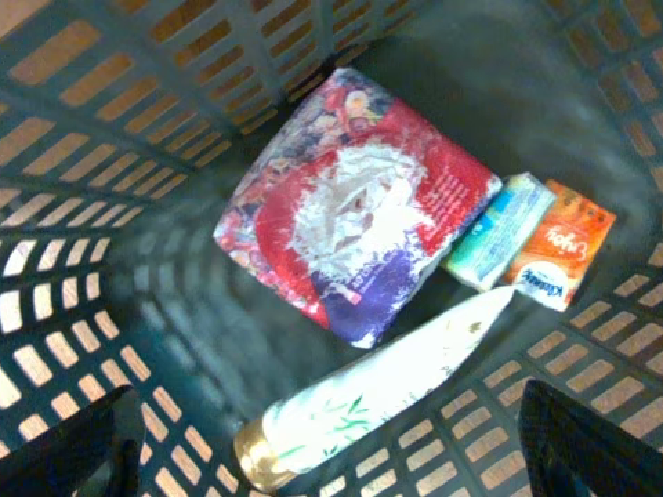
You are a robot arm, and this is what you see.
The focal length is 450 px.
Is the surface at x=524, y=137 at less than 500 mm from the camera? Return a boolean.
true

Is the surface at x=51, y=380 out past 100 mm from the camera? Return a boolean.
true

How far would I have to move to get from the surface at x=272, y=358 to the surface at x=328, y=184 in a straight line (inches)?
5.8 in or so.

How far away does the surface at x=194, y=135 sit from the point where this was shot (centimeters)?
Close to 24.2 cm.

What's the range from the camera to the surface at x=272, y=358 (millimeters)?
I'd estimate 334 mm.

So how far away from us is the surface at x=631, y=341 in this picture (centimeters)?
26.4 cm.

